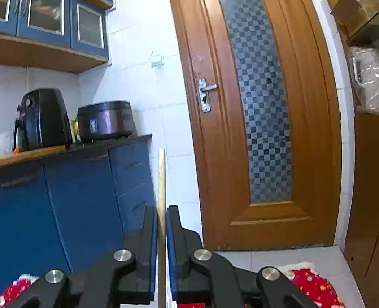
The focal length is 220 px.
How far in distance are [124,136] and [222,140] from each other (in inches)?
21.04

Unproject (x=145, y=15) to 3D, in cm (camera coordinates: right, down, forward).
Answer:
(-25.4, -90.5, 122.3)

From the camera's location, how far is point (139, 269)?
7.2 cm

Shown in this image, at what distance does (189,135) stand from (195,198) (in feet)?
1.252

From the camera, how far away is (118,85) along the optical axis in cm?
135.3

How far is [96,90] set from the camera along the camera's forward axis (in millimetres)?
1401

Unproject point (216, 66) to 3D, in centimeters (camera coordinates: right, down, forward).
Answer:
(16.2, -47.7, 115.4)

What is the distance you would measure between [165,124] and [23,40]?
0.920 meters

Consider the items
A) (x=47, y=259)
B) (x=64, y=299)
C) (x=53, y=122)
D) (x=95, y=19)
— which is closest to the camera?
(x=64, y=299)

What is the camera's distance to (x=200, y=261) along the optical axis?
7.7 cm

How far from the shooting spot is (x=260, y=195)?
1213 millimetres

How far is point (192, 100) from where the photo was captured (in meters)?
1.223

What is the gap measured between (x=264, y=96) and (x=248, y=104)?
0.107m

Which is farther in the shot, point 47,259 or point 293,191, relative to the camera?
point 293,191

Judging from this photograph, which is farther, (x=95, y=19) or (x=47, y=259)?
(x=95, y=19)

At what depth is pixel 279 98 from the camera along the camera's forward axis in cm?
111.1

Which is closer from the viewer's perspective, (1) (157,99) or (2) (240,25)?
(2) (240,25)

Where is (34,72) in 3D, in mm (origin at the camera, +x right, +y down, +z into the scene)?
(-920, -505, 1033)

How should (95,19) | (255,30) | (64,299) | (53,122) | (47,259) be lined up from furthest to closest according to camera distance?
(95,19) → (255,30) → (53,122) → (47,259) → (64,299)

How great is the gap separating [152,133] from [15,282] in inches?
44.63

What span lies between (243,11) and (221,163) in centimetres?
89.8

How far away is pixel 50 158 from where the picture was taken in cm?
64.1

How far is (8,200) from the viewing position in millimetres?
465
